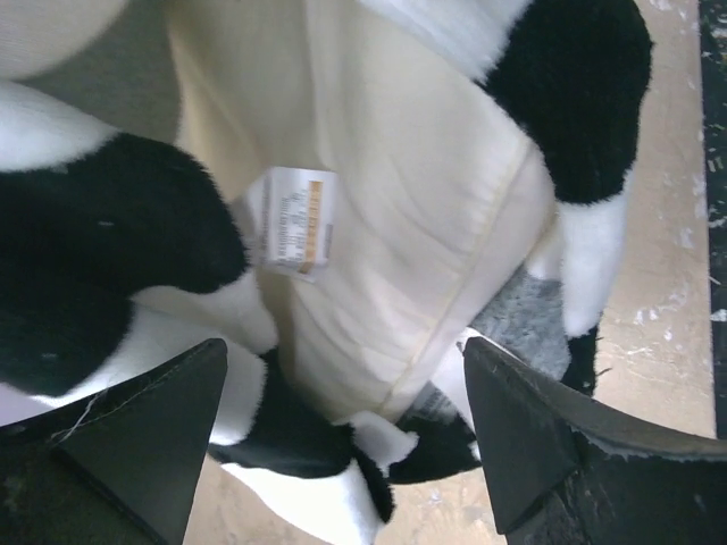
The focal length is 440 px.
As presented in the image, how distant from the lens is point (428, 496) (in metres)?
0.38

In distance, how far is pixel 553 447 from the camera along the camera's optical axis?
3.17 inches

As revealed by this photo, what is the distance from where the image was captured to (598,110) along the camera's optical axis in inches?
4.90

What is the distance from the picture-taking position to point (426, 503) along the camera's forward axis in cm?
38.5

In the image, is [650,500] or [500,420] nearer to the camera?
[650,500]

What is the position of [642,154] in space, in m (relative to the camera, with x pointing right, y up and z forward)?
(0.170, 0.076, 0.272)

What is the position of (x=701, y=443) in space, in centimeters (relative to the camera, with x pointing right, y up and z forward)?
(4.9, -2.4, 6.4)

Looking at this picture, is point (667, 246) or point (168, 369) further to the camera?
point (667, 246)

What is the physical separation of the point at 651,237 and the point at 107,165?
0.970 ft

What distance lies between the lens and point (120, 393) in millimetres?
96

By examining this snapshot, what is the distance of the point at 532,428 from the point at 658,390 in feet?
0.84

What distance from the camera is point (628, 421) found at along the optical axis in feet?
0.26

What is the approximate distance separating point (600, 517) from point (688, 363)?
27.3 cm

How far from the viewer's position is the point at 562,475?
77 millimetres

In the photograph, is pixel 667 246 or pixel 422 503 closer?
pixel 667 246

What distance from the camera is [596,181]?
0.13 meters

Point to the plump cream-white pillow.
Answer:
(386,204)

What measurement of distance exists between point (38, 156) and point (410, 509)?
0.39m
